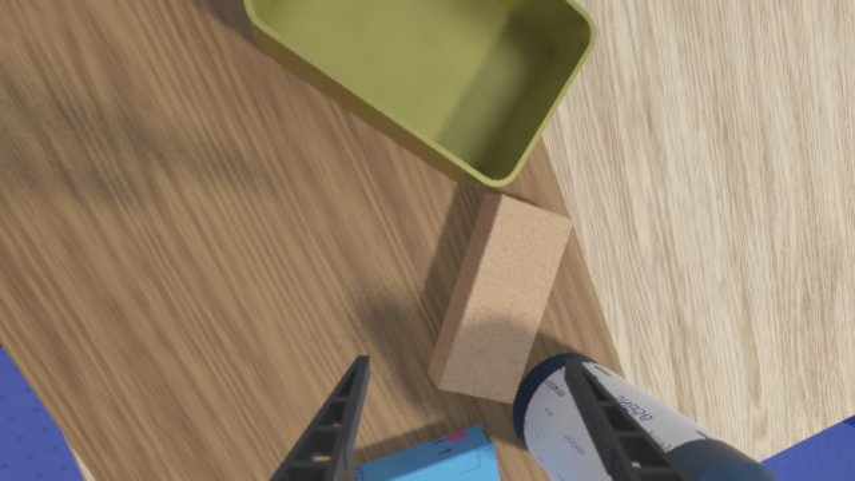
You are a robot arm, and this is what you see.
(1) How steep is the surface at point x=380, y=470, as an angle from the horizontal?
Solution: about 90 degrees
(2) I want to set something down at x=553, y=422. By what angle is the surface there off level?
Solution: about 90 degrees
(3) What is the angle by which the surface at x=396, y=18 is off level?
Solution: about 0 degrees
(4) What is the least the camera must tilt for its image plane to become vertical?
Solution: about 73 degrees
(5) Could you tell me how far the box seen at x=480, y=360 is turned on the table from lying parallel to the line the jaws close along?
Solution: about 72 degrees
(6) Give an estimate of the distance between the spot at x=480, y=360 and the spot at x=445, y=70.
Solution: about 14 centimeters
